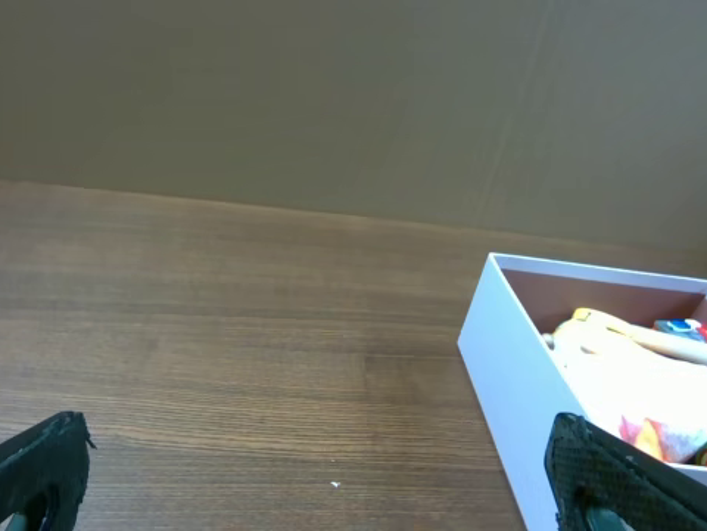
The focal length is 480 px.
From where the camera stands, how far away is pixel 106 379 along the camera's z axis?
0.317m

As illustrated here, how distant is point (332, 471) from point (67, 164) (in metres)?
0.495

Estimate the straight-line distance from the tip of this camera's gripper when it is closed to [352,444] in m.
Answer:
0.229

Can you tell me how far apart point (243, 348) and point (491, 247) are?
1.206 ft

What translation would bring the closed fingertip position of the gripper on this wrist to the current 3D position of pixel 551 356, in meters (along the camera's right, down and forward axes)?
(0.115, 0.016, 0.173)

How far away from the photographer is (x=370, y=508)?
10.71 inches

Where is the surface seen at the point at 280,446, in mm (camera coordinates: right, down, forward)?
(-46, 113, 297)

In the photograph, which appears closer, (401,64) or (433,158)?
(401,64)

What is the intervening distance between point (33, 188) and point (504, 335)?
0.552 metres

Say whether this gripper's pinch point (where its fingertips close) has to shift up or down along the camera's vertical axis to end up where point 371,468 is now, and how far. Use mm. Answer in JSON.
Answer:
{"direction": "down", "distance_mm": 91}

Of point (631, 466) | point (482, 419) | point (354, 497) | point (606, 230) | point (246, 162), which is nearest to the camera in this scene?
point (631, 466)

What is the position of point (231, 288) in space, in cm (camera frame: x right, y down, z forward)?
(-11.4, 2.1, 43.9)

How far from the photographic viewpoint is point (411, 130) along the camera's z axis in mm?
580

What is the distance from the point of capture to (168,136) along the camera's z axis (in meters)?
0.553

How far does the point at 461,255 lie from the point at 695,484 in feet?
1.704

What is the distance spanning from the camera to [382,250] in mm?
556

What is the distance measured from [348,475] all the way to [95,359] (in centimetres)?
19.7

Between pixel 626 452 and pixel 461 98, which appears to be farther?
pixel 461 98

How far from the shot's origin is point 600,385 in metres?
0.310

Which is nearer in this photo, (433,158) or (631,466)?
(631,466)

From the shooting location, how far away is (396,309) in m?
0.456

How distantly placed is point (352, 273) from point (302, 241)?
80 millimetres

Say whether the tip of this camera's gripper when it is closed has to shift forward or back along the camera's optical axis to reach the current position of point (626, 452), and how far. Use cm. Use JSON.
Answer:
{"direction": "back", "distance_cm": 1.8}

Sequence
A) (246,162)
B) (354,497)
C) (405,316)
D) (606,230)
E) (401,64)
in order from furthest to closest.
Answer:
(606,230) > (246,162) > (401,64) > (405,316) > (354,497)

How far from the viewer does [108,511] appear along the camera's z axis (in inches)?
9.48

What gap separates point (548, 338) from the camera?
1.242ft

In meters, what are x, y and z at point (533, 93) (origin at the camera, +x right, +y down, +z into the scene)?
(0.210, -0.200, 0.572)
